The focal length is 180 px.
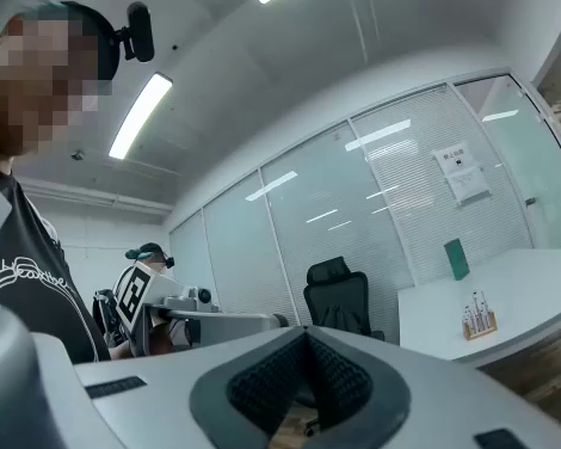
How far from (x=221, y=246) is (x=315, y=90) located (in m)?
2.268

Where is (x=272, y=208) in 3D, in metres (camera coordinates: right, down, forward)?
(-0.086, -0.176, 1.969)

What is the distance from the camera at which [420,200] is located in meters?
1.184

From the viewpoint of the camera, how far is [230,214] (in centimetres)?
232.2

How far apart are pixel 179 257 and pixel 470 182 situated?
3.924m

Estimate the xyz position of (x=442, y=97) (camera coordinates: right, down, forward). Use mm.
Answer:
(1471, -1283, 1118)

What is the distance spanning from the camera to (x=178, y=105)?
87.93 inches

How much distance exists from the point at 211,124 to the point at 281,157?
5.102ft

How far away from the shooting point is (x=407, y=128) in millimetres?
1292

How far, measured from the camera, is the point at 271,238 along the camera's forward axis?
75.94 inches

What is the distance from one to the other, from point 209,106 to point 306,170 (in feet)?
6.150

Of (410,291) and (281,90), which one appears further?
(281,90)

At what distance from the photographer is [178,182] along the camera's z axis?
10.612 ft

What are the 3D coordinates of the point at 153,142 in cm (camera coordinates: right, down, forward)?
(-211.1, -135.1, 262.0)

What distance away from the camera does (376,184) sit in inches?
55.22

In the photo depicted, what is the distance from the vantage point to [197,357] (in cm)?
7.0

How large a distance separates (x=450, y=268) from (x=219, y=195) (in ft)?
8.914

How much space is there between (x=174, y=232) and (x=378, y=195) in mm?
3286

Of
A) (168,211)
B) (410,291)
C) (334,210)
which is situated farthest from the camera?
(168,211)

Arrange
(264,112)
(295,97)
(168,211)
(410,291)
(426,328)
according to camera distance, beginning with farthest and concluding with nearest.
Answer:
(168,211) → (264,112) → (295,97) → (410,291) → (426,328)

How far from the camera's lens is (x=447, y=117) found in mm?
1092

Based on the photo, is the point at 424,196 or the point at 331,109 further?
the point at 331,109

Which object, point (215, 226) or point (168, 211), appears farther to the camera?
point (168, 211)
